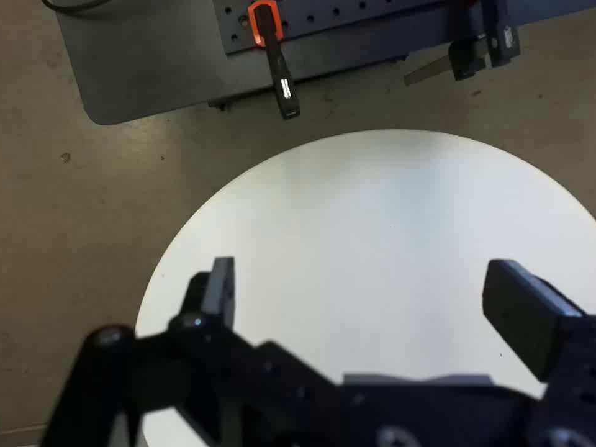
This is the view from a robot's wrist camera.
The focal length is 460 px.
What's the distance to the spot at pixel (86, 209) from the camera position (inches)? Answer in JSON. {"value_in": 55.6}
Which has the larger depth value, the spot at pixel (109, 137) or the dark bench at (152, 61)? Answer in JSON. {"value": "spot at pixel (109, 137)"}
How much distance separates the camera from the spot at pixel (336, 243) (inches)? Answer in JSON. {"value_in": 17.3}
